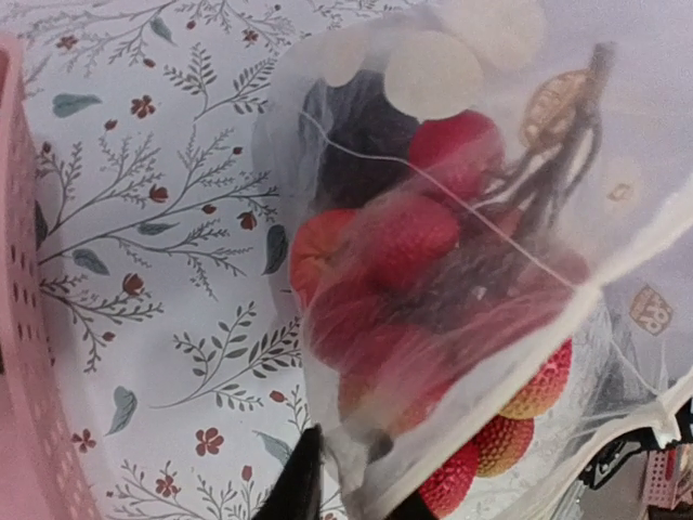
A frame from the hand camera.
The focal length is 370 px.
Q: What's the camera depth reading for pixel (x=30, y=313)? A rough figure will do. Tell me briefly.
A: Somewhere near 0.12 metres.
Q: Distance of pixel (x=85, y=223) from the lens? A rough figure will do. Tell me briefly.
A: Somewhere near 0.16 metres.
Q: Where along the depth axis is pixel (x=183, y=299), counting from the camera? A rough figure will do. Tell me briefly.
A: About 0.19 metres from the camera.
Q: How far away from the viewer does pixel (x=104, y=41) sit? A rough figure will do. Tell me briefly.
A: 0.18 metres from the camera.
